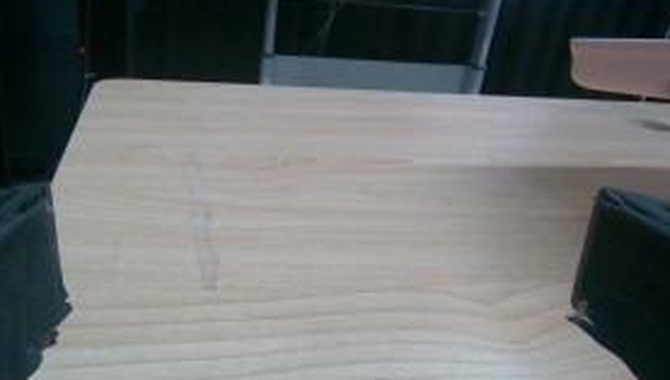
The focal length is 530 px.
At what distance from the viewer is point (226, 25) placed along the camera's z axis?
1384mm

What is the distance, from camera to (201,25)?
1373 mm

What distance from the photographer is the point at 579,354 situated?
239mm

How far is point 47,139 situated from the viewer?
1366mm

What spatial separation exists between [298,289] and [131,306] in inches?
3.06

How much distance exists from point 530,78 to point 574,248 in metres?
1.51

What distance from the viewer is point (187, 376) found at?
0.19 meters

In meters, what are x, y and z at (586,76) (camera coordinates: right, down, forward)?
(0.163, -0.075, 0.367)

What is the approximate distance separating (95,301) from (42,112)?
4.376 feet

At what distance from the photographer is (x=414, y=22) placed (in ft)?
5.02

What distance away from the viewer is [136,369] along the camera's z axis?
0.19m

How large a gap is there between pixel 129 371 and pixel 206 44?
131.8 centimetres

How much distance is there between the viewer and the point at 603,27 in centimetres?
166.7

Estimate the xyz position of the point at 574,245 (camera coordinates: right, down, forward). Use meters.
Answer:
(0.139, 0.033, 0.330)

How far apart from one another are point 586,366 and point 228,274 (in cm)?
16.1

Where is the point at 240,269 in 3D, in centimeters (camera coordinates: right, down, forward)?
(-4.8, 4.0, 25.9)

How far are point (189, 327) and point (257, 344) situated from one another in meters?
0.03

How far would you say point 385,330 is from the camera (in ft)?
0.77
